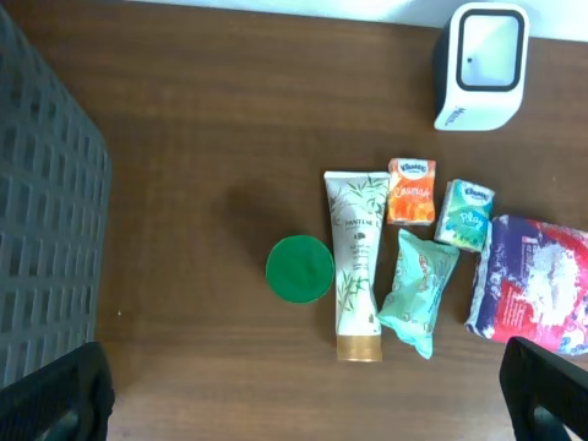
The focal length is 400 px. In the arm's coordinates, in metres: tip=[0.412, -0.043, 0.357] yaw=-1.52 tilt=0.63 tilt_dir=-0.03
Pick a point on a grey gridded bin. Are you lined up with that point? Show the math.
Grey gridded bin: pixel (11, 218)
Spot straight below the gripper: (287, 306)
Error right in the image ≈ -0.191 m
Error up in the image ≈ 0.063 m
Image right, in the arm's axes = (cos(yaw), sin(yaw)) = (cos(-1.52), sin(-1.52)) = (0.051, -0.999)
Image up, in the arm's axes = (-sin(yaw), cos(yaw)) = (0.999, 0.051)
Move = error right · image right + error up · image up = -0.191 · (0.051, -0.999) + 0.063 · (0.999, 0.051) = (0.053, 0.194) m
Goal = tip + move = (0.412, -0.043) + (0.053, 0.194) = (0.465, 0.151) m
Length of the move = √(0.053² + 0.194²) = 0.201 m
Lined up (within 0.02 m)? 0.201 ≥ 0.02, so no
